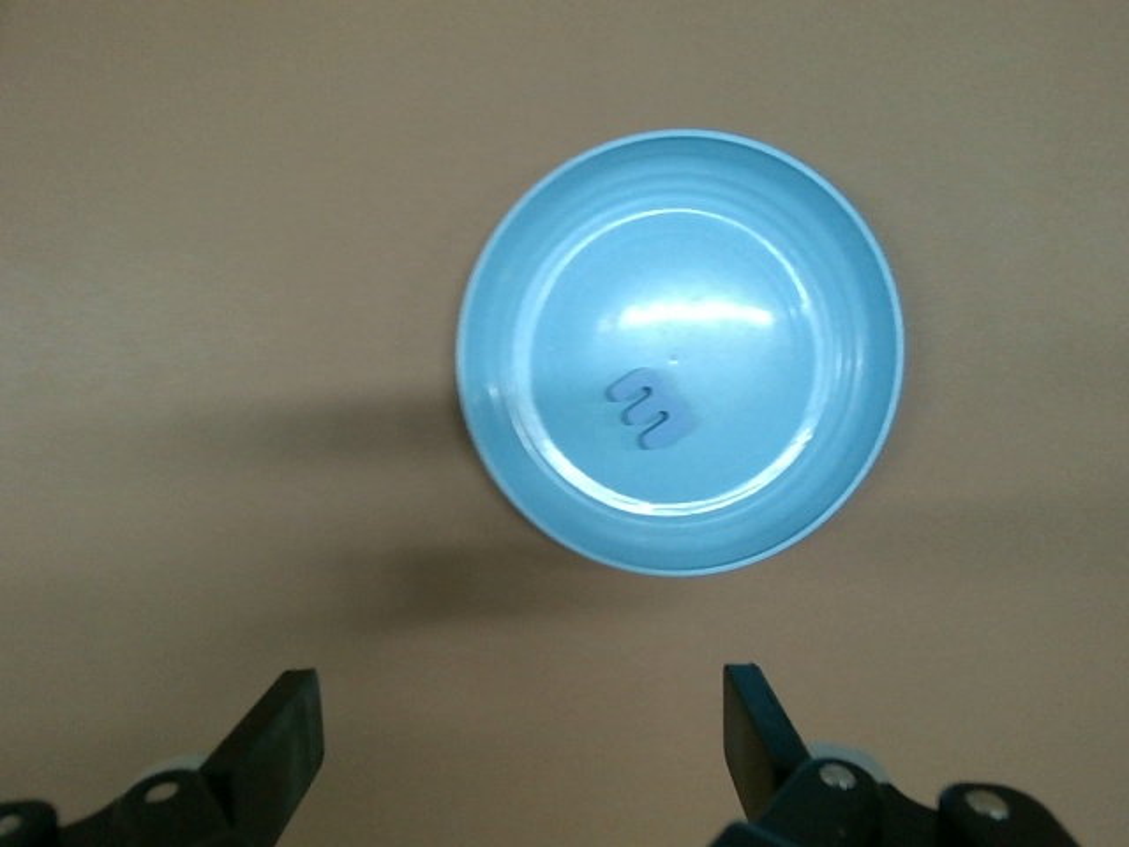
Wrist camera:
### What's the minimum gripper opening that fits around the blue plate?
7.7 in

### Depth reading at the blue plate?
12.3 in

